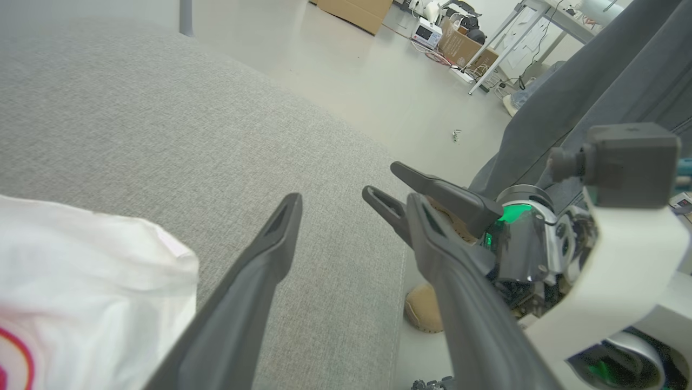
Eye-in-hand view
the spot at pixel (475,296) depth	6 cm
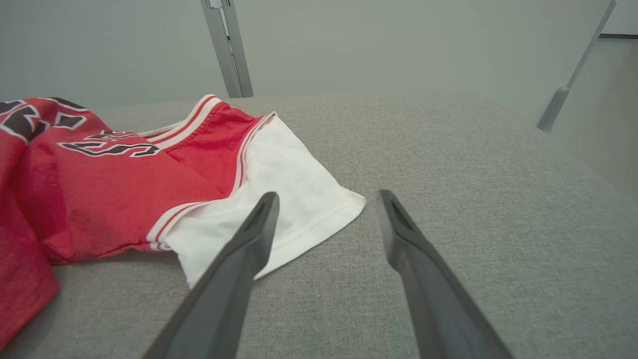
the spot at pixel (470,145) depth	27 cm
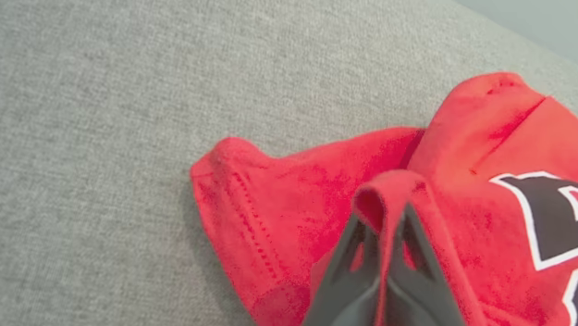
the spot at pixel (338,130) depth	21 cm
